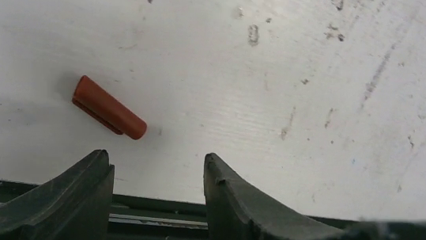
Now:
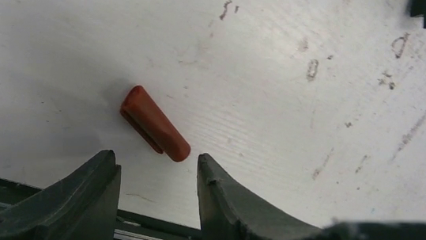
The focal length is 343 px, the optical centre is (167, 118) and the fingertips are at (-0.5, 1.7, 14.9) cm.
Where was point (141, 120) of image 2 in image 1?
[93, 107]
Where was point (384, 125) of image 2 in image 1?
[343, 76]
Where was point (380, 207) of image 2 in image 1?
[361, 157]
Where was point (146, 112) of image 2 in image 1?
[97, 98]
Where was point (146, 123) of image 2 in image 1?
[99, 108]
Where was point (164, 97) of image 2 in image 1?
[112, 83]
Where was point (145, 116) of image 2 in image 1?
[97, 103]
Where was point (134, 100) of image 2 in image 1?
[83, 90]
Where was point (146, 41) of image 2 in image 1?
[83, 34]
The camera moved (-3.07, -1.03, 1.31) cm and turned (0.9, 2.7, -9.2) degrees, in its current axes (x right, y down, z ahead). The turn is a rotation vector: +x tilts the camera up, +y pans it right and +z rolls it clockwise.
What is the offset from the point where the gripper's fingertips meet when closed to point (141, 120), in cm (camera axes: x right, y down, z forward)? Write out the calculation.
Same point in image 1: (93, 107)
Lens distortion: small
With the camera's turn undone = (93, 107) rotated by (-0.9, -2.7, 9.2) degrees = (78, 99)
Shift in x = 78 − 141 = -63 px
Pixels from centre = 78 − 167 = -89 px
Depth = (focal length × move right − pixels from centre × move ahead) ÷ shift = (343 × (-3.07) − (-89) × 1.31) ÷ (-63) = (-1053.01 − (-116.59)) ÷ (-63) = -936.42 ÷ (-63) = 14.9 cm
Right of the camera = (x − centre x) × depth ÷ focal length = (141 − 167) × 14.9 ÷ 343 = -1.1 cm
Down from the camera = (y − centre y) × depth ÷ focal length = (120 − 118) × 14.9 ÷ 343 = 0.1 cm
From the fingertips = (right, down, depth) − fingertips = (-1.1, 0.1, 14.9) − (-0.5, 1.7, 14.9) = (-0.6, -1.6, 0.0) cm
Would the fingertips close on that exact spot? maybe
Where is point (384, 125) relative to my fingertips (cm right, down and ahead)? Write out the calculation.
Same point in image 1: (343, 76)
Lens distortion: small
With the camera's turn undone = (343, 76) rotated by (-0.9, -2.7, 9.2) degrees = (327, 109)
Shift in x = 327 − 384 = -57 px
Pixels from centre = 327 − 167 = 160 px
Depth = (focal length × move right − pixels from centre × move ahead) ÷ shift = (343 × (-3.07) − 160 × 1.31) ÷ (-57) = (-1053.01 − 209.6) ÷ (-57) = -1262.61 ÷ (-57) = 22.2 cm
Right of the camera ≈ 14.3 cm
Down from the camera ≈ 0.5 cm
From the fingertips = (right, down, depth) − fingertips = (14.3, 0.5, 22.2) − (-0.5, 1.7, 14.9) = (14.8, -1.2, 7.3) cm
Would the fingertips close on that exact spot? no
